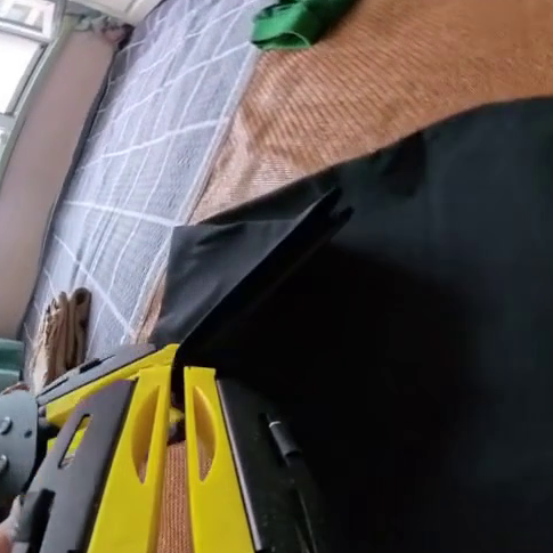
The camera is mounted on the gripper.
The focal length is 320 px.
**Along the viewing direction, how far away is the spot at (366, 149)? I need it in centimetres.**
Around 44.5cm

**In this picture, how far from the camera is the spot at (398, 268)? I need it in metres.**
Around 0.346m

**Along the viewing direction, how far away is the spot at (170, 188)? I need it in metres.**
Around 0.853m

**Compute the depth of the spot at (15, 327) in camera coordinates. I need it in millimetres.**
Around 2207mm

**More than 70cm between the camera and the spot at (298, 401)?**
Nope

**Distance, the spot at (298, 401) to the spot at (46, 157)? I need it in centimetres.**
Around 296.2cm

